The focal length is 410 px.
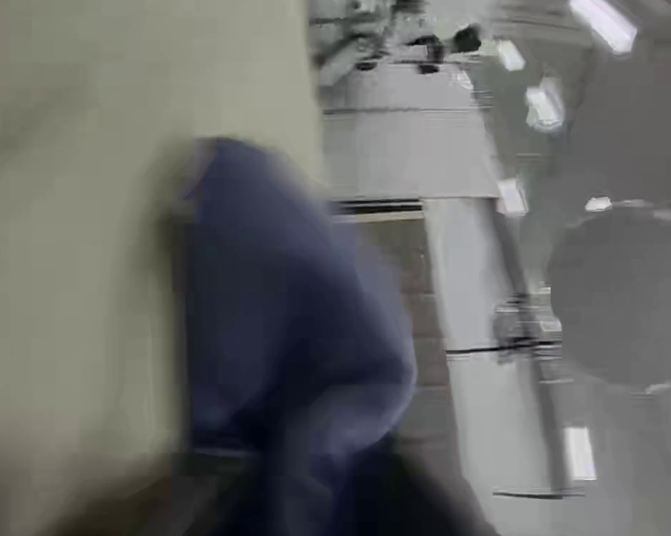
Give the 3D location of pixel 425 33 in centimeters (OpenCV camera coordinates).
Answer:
(59.9, -149.5, 229.9)

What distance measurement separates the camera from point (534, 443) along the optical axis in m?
5.749

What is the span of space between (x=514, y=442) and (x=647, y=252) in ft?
17.950

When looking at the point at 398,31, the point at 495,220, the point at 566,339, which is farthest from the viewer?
the point at 495,220

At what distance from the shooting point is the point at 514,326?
267.97 inches

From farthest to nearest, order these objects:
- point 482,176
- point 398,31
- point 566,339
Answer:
point 482,176, point 398,31, point 566,339

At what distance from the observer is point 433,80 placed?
372.2 centimetres

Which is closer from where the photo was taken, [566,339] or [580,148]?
[566,339]

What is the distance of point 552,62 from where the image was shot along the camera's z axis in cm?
673.9

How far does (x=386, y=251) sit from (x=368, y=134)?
2.186 meters

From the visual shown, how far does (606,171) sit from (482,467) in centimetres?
525.2

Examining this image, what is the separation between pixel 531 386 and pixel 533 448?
3.421ft

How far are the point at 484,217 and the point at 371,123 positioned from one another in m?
5.443

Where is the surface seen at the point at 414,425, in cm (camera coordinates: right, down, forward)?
(22.5, 44.1, 108.3)

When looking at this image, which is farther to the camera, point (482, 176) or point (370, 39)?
point (482, 176)

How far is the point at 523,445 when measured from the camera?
18.950ft

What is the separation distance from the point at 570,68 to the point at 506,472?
23.456ft

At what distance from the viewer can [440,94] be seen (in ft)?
11.783

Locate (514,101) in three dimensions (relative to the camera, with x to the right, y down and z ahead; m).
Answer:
(4.207, -3.797, 8.398)

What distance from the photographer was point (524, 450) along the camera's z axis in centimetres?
572.8

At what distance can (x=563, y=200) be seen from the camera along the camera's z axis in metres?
7.255

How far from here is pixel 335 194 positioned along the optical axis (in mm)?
3061
